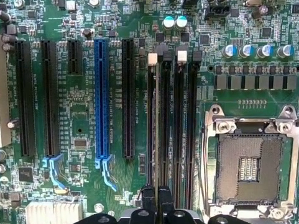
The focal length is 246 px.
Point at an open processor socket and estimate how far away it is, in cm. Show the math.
Position in the image: (248, 167)
Edge pixels: (201, 164), (297, 169)
Span in the image = √((297 - 201)² + (169 - 164)²) = 96 px
Physical span ≈ 7.6 cm
Distance from the camera = focal length × physical span / span in the image = 246 × 7.6 / 96 = 19.5 cm
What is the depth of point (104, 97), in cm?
18.7
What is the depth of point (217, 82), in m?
0.183
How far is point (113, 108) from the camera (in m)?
0.193
